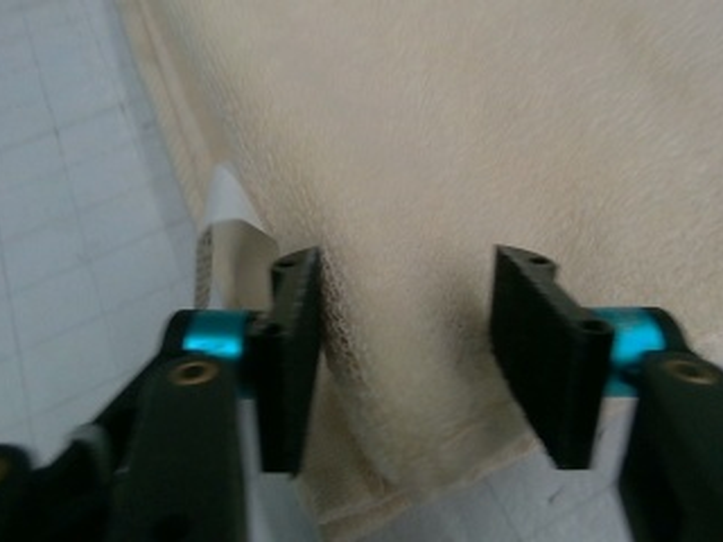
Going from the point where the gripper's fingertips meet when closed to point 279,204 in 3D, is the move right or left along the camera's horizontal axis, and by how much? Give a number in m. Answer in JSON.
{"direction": "left", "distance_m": 0.031}

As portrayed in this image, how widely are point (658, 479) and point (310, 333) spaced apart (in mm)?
58

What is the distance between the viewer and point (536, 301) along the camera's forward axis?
0.274ft

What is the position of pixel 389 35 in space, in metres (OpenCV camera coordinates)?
(0.010, -0.085, 0.176)

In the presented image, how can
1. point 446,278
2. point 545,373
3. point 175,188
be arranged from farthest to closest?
1. point 175,188
2. point 446,278
3. point 545,373

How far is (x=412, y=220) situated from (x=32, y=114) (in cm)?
14.1

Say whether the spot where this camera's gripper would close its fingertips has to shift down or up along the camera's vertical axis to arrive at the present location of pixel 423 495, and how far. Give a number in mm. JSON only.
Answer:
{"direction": "down", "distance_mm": 36}

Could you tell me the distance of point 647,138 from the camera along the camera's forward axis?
15.6 centimetres

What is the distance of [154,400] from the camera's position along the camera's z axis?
2.42 inches

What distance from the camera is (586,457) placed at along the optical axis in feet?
0.247

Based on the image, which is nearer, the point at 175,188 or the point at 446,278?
the point at 446,278

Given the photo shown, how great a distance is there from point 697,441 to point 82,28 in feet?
0.764

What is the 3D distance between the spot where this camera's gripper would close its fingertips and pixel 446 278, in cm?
2.0

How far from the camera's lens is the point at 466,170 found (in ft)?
0.493

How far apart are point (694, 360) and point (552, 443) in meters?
0.024

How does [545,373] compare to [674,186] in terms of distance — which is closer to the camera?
[545,373]

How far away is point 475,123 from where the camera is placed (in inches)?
6.36

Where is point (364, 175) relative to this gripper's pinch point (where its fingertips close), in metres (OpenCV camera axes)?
(-0.007, -0.035, 0.034)

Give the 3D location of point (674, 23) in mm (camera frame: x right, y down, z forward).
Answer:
(113, -89, 177)

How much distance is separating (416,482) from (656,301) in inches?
2.84

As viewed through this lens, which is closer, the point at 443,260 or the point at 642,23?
the point at 443,260

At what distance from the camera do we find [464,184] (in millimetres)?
147

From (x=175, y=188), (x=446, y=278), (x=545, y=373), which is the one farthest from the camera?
(x=175, y=188)

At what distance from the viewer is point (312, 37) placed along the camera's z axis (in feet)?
0.575

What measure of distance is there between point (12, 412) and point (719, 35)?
0.251 meters

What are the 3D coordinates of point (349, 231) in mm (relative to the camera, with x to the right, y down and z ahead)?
(-3, -11, 131)

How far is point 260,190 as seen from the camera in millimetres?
140
